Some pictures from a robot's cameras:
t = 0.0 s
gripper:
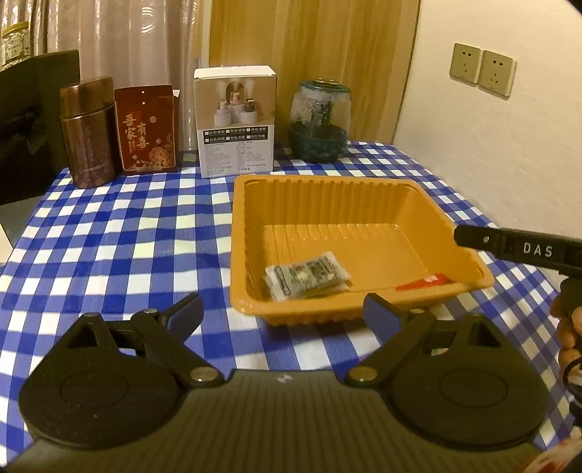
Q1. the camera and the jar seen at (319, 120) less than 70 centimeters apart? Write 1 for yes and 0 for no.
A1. 1

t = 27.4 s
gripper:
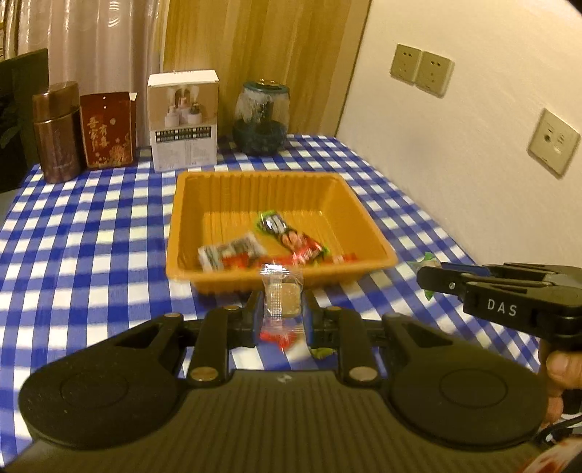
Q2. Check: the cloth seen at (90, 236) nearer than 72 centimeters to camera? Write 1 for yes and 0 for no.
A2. 1

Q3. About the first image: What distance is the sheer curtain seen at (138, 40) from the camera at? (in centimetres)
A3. 92.7

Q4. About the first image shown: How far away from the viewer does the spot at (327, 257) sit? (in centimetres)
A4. 30.0

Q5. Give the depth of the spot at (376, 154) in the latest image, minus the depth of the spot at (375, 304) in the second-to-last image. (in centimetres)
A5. 54.7

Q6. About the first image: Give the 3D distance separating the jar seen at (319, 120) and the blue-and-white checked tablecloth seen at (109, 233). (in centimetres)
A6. 40.8

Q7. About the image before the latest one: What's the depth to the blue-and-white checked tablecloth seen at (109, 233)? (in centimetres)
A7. 32.2

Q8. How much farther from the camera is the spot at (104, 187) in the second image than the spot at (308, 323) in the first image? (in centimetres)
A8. 18.0

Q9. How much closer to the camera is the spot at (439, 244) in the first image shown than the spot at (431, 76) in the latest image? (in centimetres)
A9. 13.8

